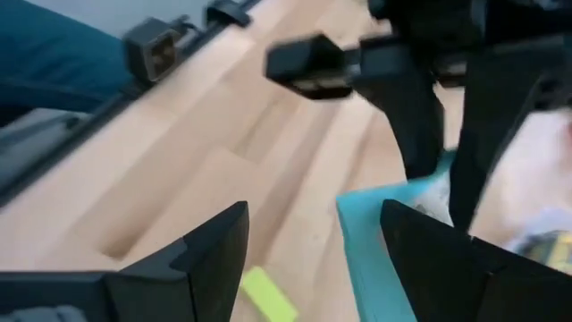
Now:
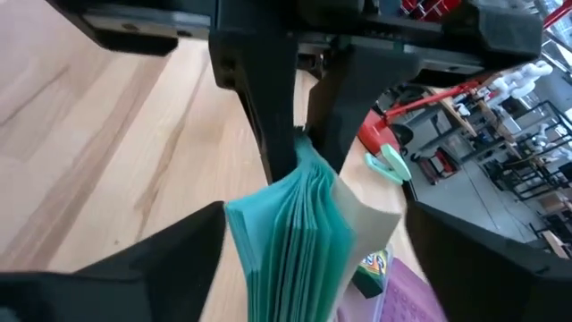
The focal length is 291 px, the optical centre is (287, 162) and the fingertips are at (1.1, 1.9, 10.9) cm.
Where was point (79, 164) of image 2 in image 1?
[289, 170]
